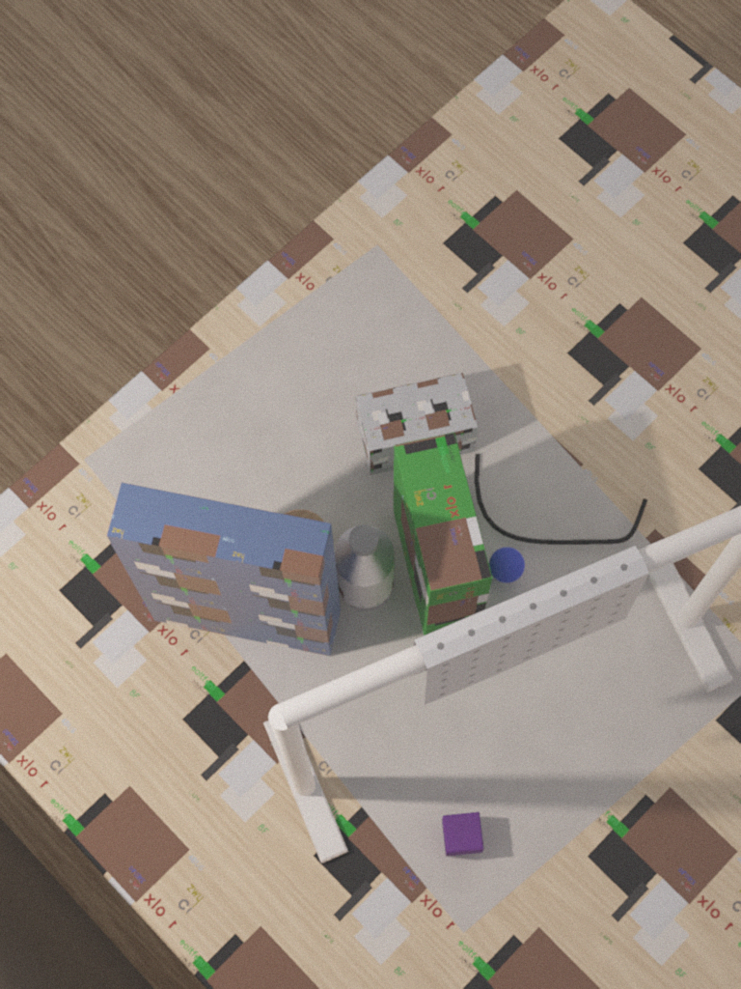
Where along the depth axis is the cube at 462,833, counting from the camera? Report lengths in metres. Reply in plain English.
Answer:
It's about 1.60 m away.
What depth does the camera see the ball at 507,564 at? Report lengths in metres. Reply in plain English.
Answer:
It's about 1.69 m away.
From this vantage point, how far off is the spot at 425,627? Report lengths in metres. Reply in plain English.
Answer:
Looks like 1.65 m.
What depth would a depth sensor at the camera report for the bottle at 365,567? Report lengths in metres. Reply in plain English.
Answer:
Looks like 1.59 m.
